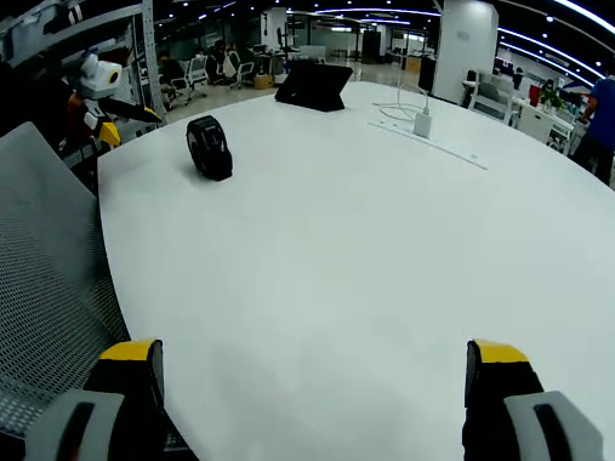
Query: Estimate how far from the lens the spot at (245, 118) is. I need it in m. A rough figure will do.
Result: 0.62 m
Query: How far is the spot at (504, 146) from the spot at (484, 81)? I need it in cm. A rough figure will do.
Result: 249 cm
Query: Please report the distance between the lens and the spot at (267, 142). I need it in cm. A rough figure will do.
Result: 48 cm
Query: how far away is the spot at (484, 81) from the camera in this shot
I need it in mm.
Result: 2012 mm
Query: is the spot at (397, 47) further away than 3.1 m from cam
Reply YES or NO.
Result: YES
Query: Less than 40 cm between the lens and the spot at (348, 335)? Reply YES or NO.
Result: YES
